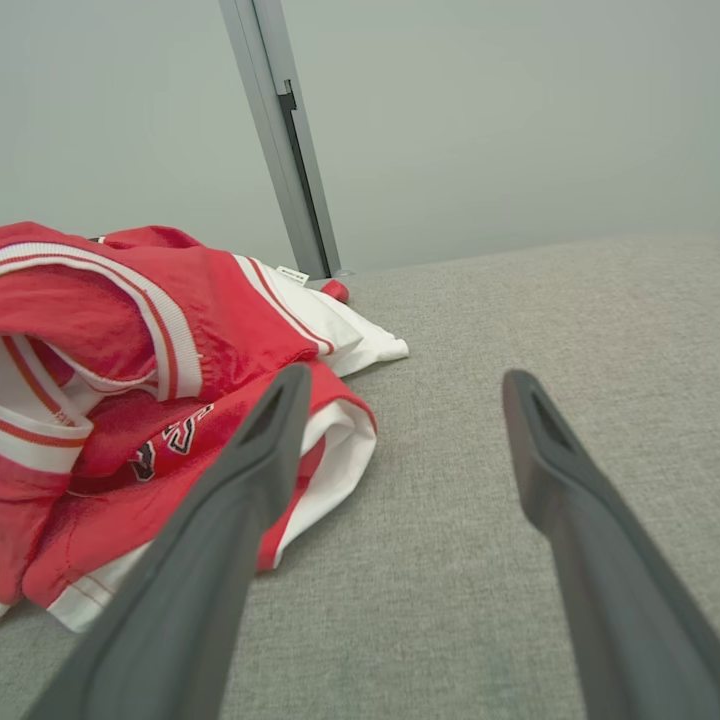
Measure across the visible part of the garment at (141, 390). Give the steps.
Real size: about 17.4 cm
Opposite edges: (57, 616), (197, 243)
Apparent size = sqrt((197 - 57)^2 + (616 - 243)^2) = 398 px
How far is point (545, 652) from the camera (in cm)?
15.6
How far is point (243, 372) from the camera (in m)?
0.22
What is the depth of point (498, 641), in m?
0.16
